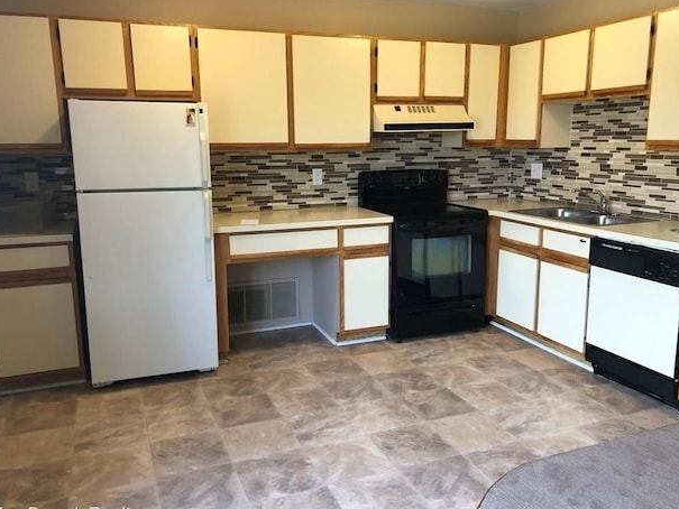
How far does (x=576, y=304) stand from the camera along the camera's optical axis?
11.3ft

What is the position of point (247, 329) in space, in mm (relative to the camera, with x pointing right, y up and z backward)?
(-667, -542, -4198)

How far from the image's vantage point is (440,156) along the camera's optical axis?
4560 millimetres

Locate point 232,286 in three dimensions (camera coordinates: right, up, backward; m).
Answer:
(-0.76, -0.23, -4.10)

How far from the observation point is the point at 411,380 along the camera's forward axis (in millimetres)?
3354

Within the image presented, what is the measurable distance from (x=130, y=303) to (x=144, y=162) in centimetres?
78

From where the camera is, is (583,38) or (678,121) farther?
(583,38)

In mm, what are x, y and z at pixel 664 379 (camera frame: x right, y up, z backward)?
(1651, -635, -2916)

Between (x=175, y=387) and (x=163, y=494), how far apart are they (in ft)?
3.45

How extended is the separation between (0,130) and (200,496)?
2308 millimetres

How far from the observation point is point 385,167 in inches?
174

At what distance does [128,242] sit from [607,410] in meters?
2.67

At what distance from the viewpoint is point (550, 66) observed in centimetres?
390

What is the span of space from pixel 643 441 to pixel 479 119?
117 inches

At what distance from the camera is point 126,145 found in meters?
3.03

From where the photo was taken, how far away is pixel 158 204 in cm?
314

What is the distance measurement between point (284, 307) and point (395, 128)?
1525 millimetres

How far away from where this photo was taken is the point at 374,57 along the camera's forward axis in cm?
390

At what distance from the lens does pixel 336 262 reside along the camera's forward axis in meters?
3.81
